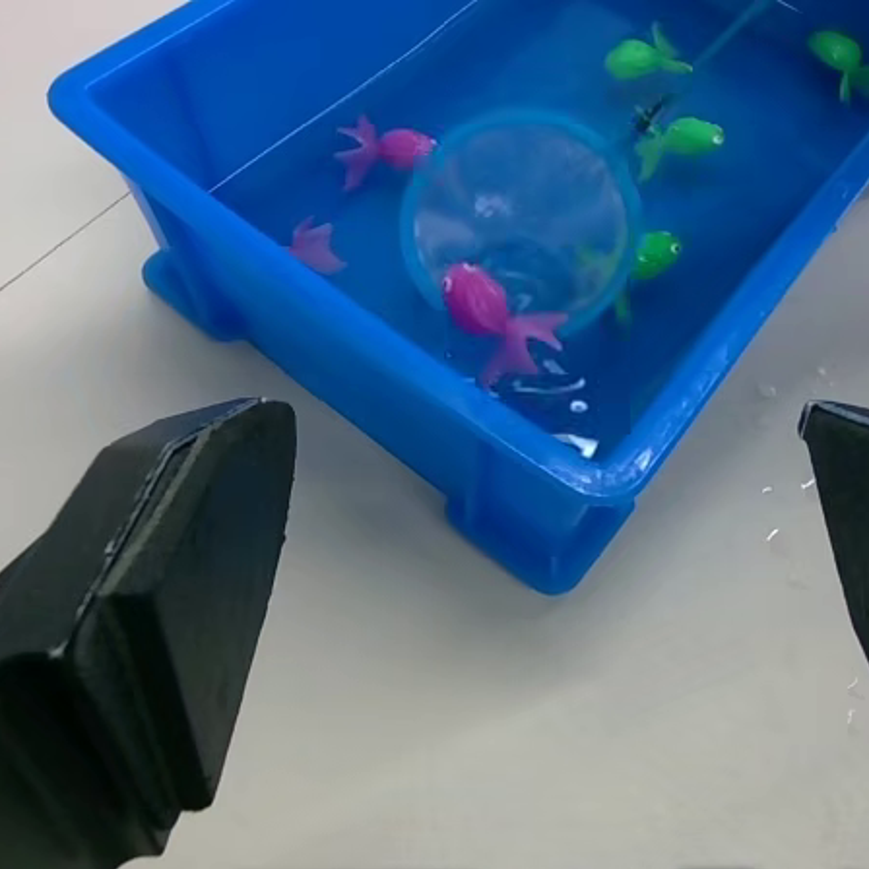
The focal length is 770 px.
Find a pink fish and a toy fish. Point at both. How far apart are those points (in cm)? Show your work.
Pink fish: at (404, 146), depth: about 27.5 cm
Toy fish: at (689, 136), depth: about 28.6 cm
Offset in the image plane: about 10.6 cm
Depth offset = 28.6 - 27.5 = 1.1 cm
Total distance = sqrt(offset in the image plane^2 + depth offset^2) = sqrt(10.6^2 + 1.1^2) = 10.7 cm
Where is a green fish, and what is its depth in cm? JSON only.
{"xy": [831, 47], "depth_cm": 30.1}
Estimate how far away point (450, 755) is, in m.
0.22
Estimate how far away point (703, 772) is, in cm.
22.5
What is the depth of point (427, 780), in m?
0.22
